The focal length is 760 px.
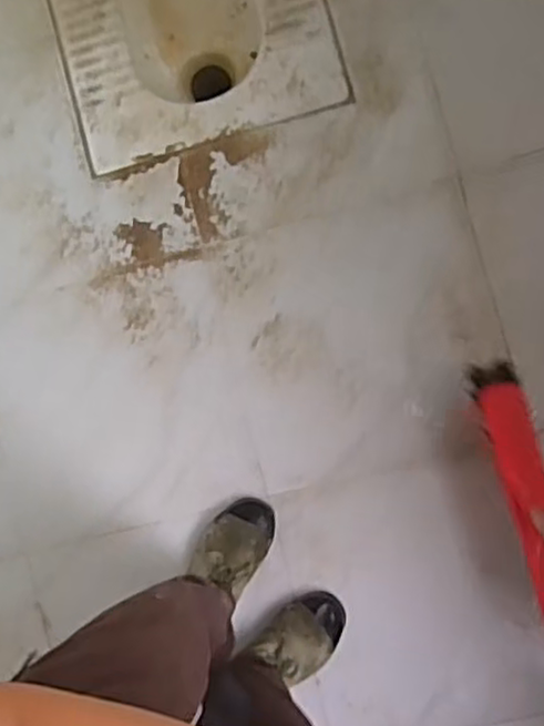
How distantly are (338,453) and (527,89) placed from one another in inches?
24.04

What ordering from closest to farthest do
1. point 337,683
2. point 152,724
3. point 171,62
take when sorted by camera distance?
1. point 152,724
2. point 337,683
3. point 171,62

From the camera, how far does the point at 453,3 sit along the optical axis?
1172mm

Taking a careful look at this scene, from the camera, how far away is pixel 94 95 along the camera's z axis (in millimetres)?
1198

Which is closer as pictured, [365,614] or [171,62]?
[365,614]

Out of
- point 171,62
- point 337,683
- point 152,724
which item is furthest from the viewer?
point 171,62

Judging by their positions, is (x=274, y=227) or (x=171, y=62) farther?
(x=171, y=62)

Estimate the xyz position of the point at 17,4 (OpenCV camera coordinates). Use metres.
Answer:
(-0.418, -0.586, 1.196)

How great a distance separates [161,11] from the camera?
131.0 centimetres

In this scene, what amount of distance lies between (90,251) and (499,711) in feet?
3.047

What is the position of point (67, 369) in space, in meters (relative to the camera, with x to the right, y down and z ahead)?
(-0.334, 0.011, 1.198)

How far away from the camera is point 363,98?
3.860 ft

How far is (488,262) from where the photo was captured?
1.162 m

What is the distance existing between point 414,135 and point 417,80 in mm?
86

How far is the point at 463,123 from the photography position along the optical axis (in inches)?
45.82

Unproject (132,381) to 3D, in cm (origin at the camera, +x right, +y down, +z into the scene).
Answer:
(-22.6, 3.0, 119.6)

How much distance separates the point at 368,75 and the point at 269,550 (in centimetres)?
74.2

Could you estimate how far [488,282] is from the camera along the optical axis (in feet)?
3.820

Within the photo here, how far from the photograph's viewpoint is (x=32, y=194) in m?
1.191

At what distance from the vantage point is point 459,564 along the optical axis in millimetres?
1172

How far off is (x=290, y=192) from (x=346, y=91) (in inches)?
6.97

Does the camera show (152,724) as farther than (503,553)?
No

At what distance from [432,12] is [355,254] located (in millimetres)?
387
